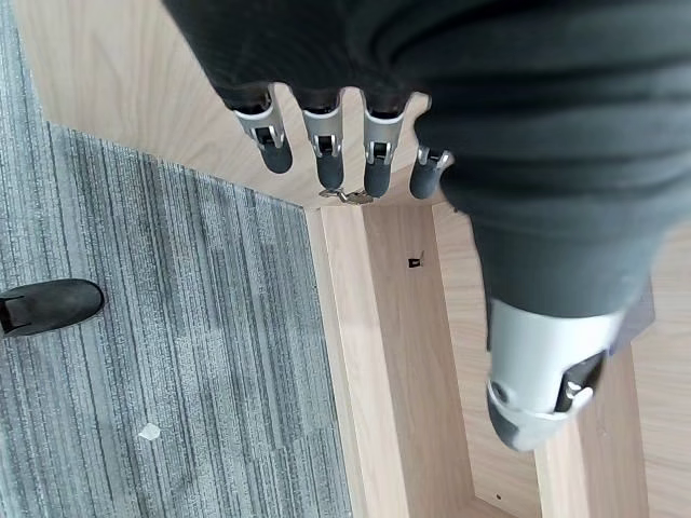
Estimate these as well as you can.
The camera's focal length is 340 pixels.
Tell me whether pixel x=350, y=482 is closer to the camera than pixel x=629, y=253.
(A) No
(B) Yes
A
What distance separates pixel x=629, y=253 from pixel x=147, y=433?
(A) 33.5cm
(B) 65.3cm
B
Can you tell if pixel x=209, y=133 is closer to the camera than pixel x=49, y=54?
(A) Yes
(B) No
B
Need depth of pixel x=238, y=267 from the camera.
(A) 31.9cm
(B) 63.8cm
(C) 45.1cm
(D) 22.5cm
B
